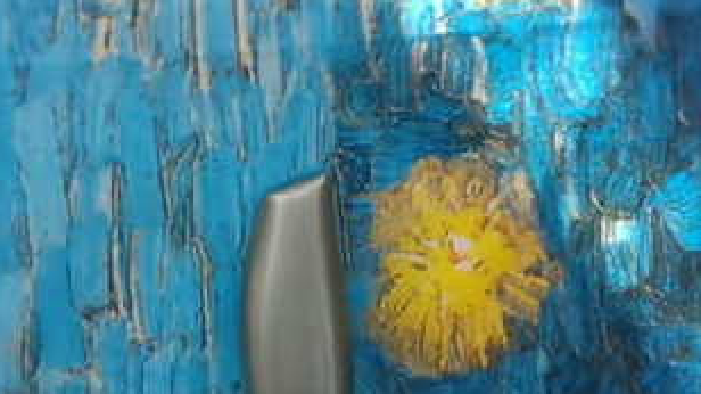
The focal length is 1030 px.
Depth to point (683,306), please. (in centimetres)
32.4 centimetres from the camera.
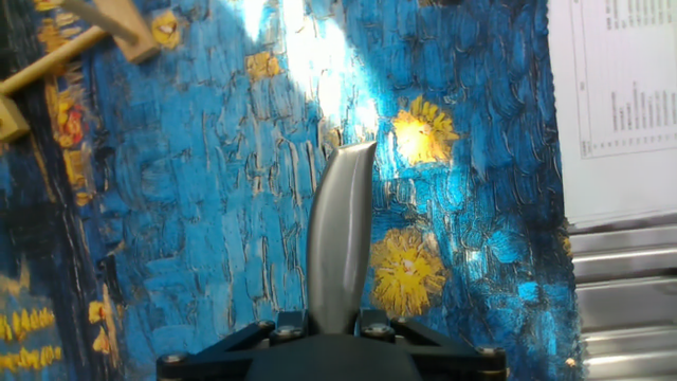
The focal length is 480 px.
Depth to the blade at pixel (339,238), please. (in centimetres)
16.0 centimetres from the camera.
